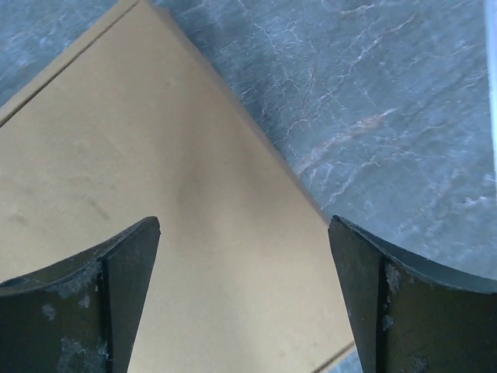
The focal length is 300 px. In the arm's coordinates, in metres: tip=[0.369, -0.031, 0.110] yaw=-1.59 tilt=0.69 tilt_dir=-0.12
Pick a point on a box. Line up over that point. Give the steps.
Box: pixel (128, 131)
Where the gripper would land: (237, 203)
Error right in the image ≈ -0.063 m
Error up in the image ≈ 0.044 m
Image right, in the arm's axes = (cos(yaw), sin(yaw)) = (cos(-1.59), sin(-1.59)) = (-0.019, -1.000)
Image up, in the arm's axes = (-sin(yaw), cos(yaw)) = (1.000, -0.019)
Move = error right × image right + error up × image up = -0.063 × (-0.019, -1.000) + 0.044 × (1.000, -0.019) = (0.045, 0.062) m
New position = tip + move = (0.369, -0.031) + (0.045, 0.062) = (0.414, 0.031) m
Distance to move = √(0.045² + 0.062²) = 0.077 m
Lined up before moving (within 0.02 m)? 0.077 ≥ 0.02, so no
